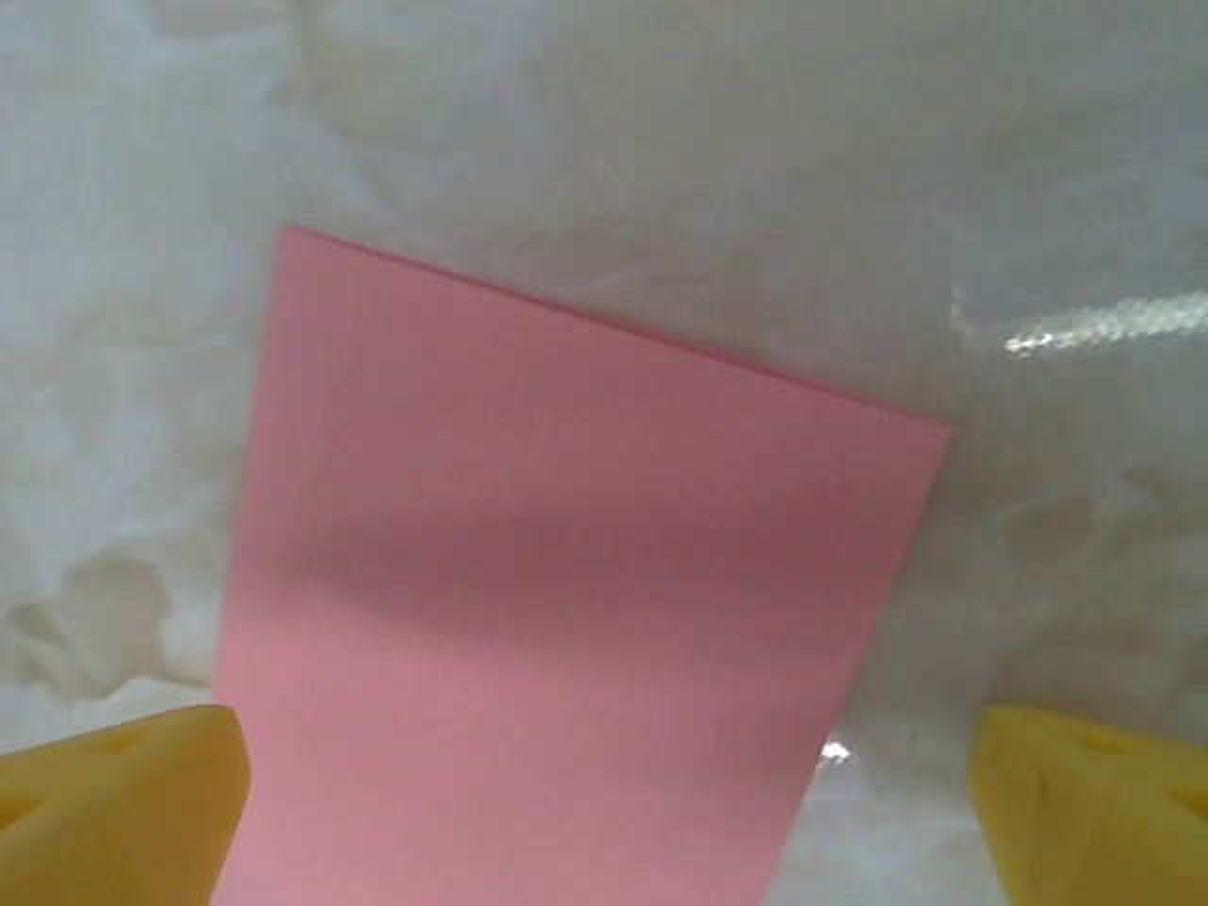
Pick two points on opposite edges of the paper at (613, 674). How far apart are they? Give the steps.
True span ≈ 9.5 cm
Opposite edges: (233, 560), (824, 738)
Span in the image = sqrt((824 - 233)^2 + (738 - 560)^2) = 617 px
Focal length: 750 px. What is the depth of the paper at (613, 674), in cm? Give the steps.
Depth = focal length * true span / span in the image = 750 * 9.5 / 617 = 11.5 cm
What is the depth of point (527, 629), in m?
0.109
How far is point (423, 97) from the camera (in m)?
0.096
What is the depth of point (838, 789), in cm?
10.1
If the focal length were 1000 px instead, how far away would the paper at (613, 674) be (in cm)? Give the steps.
Depth = focal length * true span / span in the image = 1000 * 9.5 / 617 = 15.4 cm
